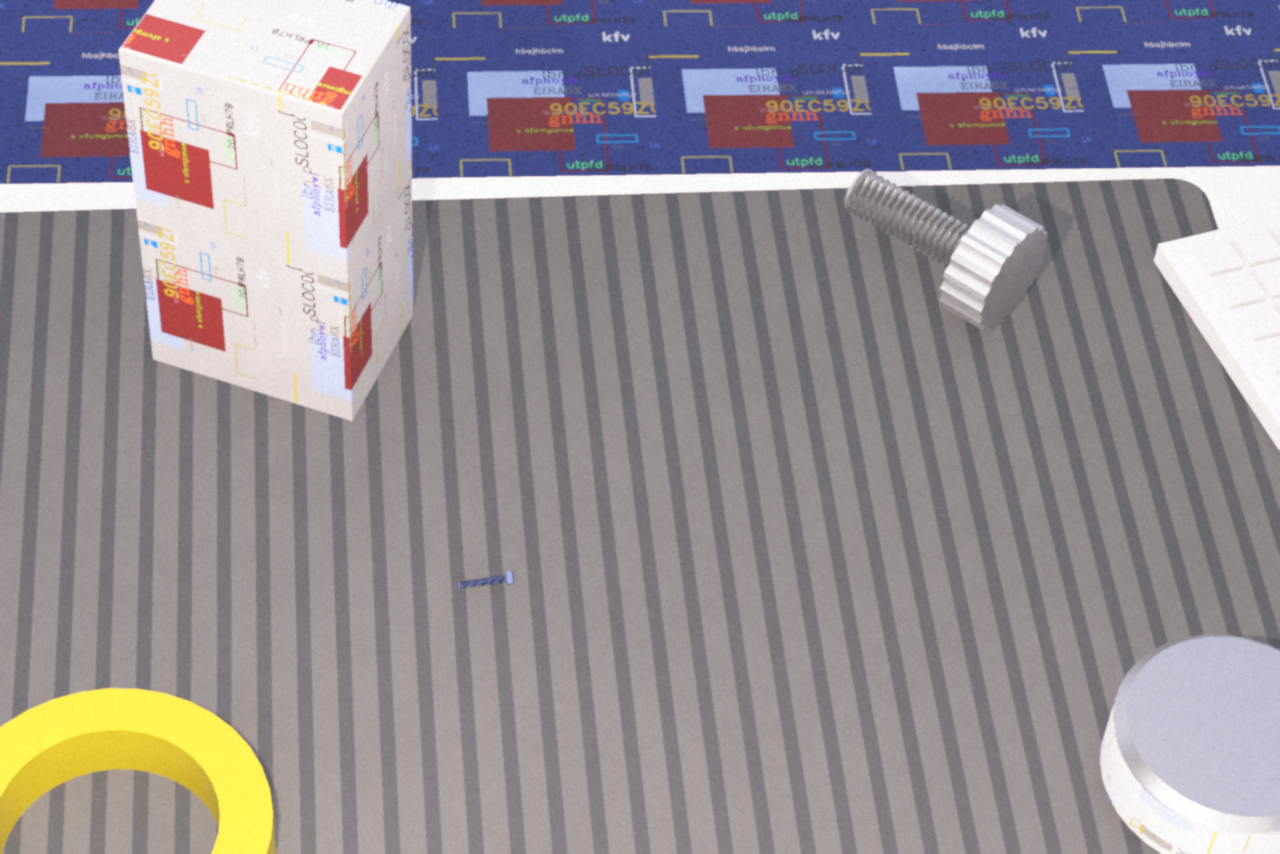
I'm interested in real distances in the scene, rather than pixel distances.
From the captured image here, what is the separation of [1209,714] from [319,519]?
0.338 meters

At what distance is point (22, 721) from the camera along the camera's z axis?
0.990m

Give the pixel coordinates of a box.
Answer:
(274, 190)

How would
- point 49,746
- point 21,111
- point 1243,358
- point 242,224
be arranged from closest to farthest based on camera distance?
point 49,746 < point 242,224 < point 1243,358 < point 21,111

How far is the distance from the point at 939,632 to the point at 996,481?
8.0 centimetres

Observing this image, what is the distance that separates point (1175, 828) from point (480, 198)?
0.407 m

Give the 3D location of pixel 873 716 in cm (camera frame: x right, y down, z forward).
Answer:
(8.5, 10.5, 104.0)

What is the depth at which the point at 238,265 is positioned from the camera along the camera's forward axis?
107.4 centimetres

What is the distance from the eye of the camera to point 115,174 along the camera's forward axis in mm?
2264

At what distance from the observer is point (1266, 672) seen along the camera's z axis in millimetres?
1019

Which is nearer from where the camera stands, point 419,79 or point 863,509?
point 863,509

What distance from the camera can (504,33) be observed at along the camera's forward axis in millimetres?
2398

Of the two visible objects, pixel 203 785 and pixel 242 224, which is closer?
pixel 203 785

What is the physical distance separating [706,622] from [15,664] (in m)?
0.253

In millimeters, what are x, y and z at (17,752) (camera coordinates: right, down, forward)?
(-214, 112, 982)

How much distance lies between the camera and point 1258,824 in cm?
97.8

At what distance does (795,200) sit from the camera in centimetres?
121.4

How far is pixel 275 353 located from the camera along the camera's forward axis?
110.5 cm
